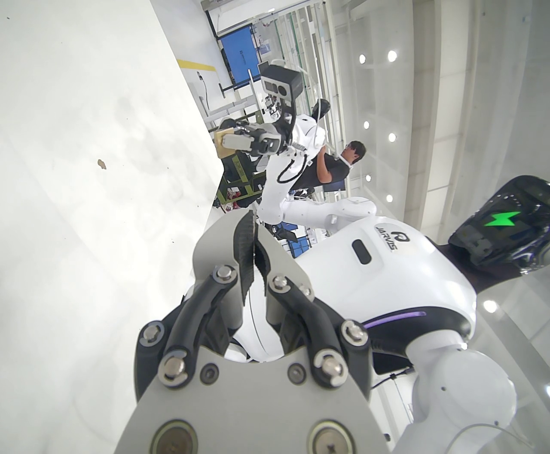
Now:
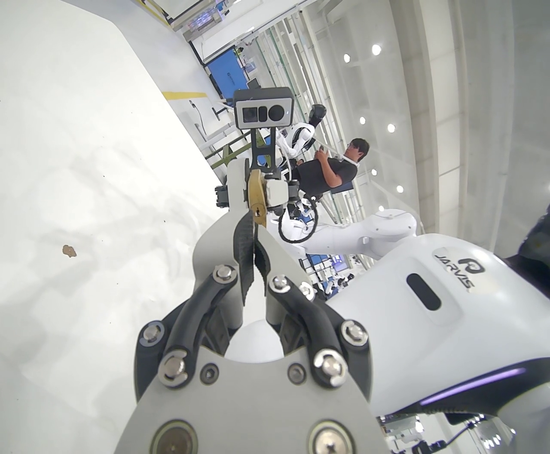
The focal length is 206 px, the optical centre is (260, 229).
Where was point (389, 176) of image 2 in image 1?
[382, 184]
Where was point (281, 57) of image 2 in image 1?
[297, 44]
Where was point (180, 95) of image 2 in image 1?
[189, 65]
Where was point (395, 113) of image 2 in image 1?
[398, 123]
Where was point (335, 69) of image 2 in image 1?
[349, 68]
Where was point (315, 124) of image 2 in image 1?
[317, 119]
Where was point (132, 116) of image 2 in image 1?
[150, 74]
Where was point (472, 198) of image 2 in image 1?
[453, 216]
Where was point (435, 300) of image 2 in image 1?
[368, 257]
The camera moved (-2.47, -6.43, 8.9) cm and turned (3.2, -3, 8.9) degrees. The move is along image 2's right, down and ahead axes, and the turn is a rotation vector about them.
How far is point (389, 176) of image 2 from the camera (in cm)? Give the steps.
Match in image 1: (382, 184)
Lens distortion: small
With the camera's turn undone = (382, 184) rotated by (-3.2, 3, -8.9) degrees = (387, 175)
Disparity in x = 387 − 389 = -2 px, too small to triangulate
Depth ≈ 500.3 cm
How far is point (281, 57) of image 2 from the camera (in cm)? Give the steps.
Match in image 1: (297, 44)
Lens distortion: too large to triangulate
Depth ≈ 502.0 cm
